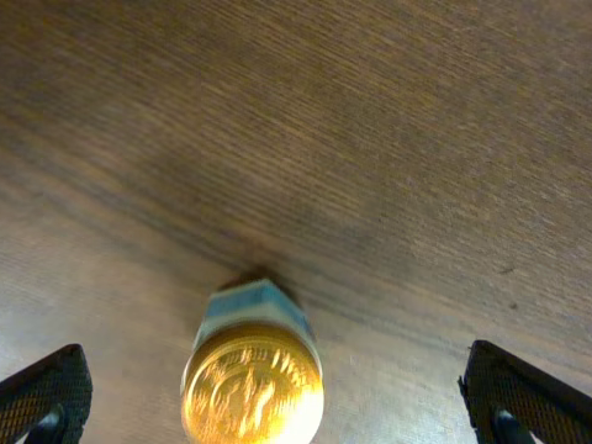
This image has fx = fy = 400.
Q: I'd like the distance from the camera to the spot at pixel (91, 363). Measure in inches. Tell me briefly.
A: 6.1 inches, roughly.
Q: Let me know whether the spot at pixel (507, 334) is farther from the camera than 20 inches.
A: Nope.
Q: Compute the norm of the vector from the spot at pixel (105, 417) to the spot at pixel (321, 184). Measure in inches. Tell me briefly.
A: Around 5.1 inches.
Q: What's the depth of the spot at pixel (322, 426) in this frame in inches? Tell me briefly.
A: 6.6 inches.
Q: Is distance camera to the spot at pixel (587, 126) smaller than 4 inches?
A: Nope.
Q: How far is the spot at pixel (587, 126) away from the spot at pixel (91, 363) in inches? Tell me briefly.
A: Estimated: 8.7 inches.
